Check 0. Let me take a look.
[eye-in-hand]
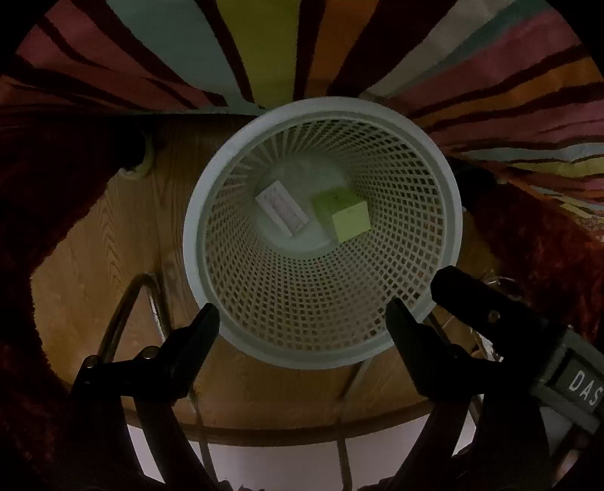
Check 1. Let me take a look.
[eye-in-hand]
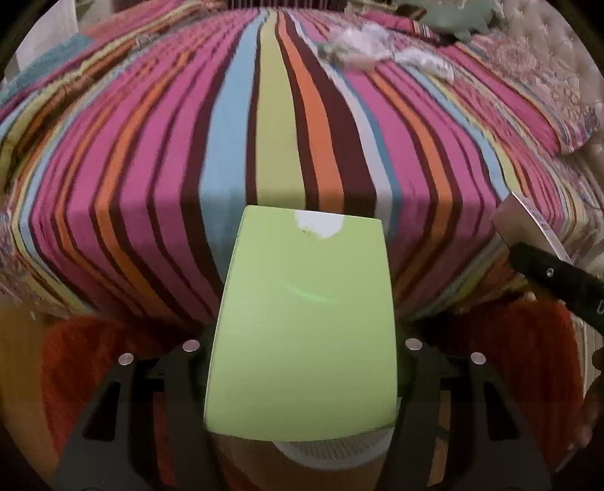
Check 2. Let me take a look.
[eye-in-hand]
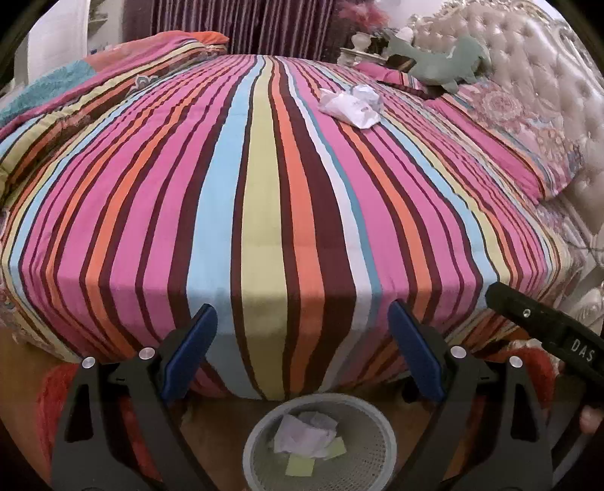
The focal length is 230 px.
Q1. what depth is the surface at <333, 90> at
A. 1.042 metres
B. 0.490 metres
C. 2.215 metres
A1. B

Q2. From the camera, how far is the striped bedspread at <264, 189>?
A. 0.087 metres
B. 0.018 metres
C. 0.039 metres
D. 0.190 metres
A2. D

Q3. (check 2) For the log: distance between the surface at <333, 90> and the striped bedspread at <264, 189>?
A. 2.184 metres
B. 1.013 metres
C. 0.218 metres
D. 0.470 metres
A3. D

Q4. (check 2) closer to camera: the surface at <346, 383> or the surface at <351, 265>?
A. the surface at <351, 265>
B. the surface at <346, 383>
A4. A

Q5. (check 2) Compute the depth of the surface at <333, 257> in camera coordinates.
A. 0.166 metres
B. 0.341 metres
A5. A

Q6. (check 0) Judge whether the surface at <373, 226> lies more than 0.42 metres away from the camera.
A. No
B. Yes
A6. A

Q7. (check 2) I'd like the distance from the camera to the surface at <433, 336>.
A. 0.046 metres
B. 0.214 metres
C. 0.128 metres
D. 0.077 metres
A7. D

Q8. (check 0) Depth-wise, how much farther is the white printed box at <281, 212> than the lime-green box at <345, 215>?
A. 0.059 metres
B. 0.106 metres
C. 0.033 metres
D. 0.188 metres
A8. A

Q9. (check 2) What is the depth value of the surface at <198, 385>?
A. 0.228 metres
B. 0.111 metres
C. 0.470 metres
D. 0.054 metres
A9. A

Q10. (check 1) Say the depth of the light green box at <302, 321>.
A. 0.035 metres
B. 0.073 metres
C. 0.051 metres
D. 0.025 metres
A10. B

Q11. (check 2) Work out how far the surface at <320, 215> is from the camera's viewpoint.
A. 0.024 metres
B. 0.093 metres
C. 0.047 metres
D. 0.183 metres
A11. D

